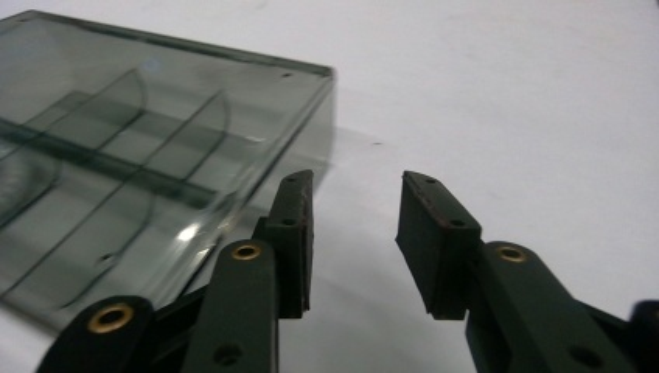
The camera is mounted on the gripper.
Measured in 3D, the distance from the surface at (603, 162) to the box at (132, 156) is 9.5 inches.
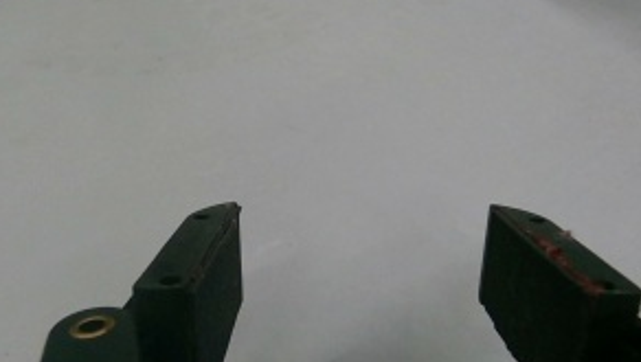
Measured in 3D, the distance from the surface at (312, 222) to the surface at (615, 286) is 3.9 inches.
